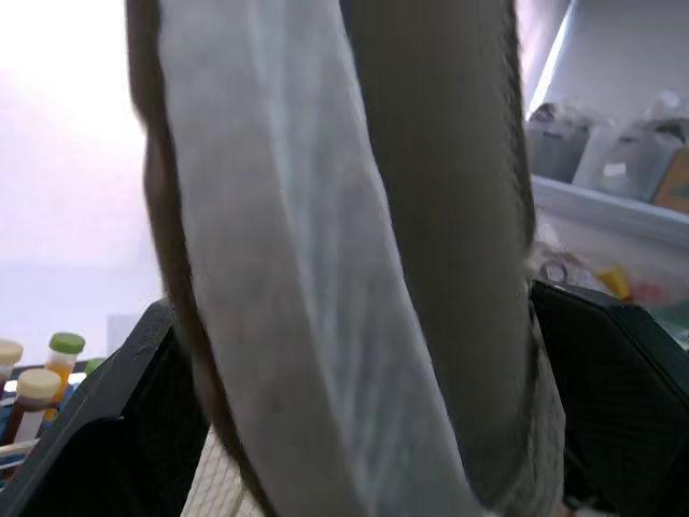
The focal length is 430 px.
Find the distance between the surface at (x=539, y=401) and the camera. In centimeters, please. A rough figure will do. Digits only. 8
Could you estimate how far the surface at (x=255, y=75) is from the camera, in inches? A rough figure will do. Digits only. 2
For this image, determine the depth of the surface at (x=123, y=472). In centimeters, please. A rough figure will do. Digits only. 6
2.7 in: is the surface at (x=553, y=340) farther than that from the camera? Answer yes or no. Yes.
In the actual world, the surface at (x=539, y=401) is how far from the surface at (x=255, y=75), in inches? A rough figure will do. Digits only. 3
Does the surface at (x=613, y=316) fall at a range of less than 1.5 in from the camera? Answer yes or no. No.
